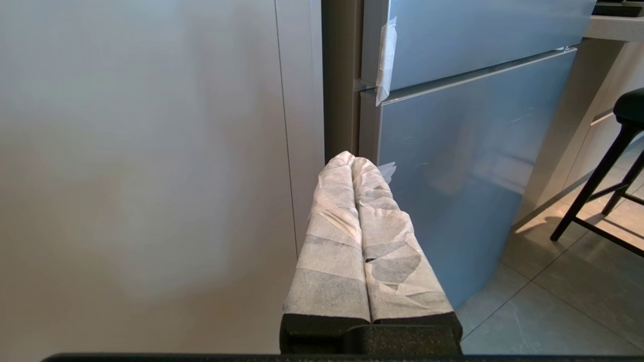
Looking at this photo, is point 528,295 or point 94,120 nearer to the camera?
point 94,120

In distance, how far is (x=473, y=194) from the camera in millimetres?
751

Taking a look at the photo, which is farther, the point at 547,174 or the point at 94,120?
the point at 547,174

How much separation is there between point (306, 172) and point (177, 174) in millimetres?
206

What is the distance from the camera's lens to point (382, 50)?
0.42 metres

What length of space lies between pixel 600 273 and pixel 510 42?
111.4 centimetres

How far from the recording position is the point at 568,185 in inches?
59.33

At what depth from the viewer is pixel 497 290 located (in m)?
1.16

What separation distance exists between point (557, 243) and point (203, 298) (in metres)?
1.43

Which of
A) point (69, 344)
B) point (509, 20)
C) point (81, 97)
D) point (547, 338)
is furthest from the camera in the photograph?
point (547, 338)

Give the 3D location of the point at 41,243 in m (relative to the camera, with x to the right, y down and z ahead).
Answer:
(-0.308, 0.062, 0.364)

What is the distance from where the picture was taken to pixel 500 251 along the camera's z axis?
1080 mm

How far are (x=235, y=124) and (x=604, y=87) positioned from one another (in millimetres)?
1409

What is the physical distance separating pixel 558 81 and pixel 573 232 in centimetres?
95.2

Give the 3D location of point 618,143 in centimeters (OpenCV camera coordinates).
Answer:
(100.5, -14.7, 110.3)

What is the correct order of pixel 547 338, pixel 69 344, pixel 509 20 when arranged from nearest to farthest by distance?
pixel 69 344
pixel 509 20
pixel 547 338

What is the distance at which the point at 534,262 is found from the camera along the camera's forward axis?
126.4 centimetres

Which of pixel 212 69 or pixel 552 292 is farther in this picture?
pixel 552 292

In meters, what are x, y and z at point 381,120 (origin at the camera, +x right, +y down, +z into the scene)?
(0.087, -0.095, 0.469)

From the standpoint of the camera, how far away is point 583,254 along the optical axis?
129.6 cm

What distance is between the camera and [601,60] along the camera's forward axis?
105.9 centimetres

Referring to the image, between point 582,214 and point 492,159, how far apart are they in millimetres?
1133

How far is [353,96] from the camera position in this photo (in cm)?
50.8
